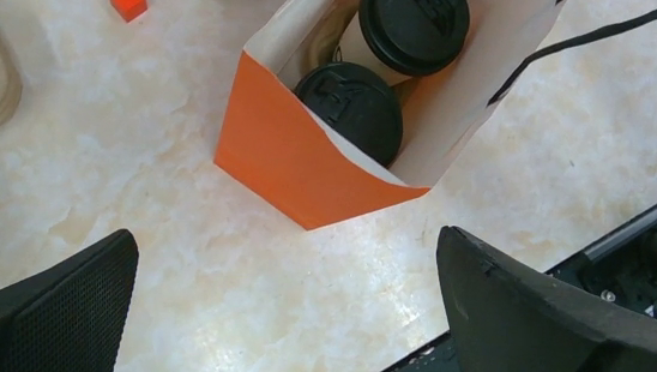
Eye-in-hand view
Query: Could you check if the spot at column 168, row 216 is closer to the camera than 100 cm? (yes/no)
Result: Yes.
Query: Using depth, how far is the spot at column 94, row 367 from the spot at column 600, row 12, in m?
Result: roughly 0.689 m
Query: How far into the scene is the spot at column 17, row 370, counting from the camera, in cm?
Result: It's 8.0 cm away.
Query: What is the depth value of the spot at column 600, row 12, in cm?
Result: That's 63.5 cm.
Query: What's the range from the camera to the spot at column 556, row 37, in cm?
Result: Maybe 61.3 cm.
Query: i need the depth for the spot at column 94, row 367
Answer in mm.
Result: 113 mm.
